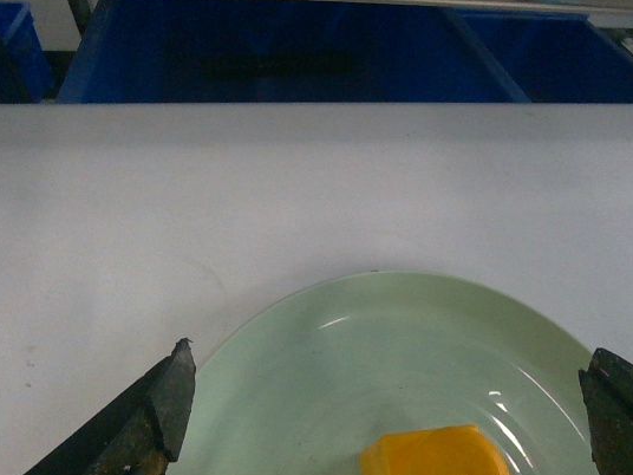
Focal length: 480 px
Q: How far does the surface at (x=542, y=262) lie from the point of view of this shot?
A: 22.5 cm.
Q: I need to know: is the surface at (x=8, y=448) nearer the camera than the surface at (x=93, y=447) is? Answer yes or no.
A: No.
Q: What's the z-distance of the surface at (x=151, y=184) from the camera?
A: 22.8 cm.
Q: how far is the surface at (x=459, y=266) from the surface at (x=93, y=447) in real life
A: 17.8 cm.
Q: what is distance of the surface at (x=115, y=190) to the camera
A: 22.4 cm.
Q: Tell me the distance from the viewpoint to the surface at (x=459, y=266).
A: 21.8 cm.
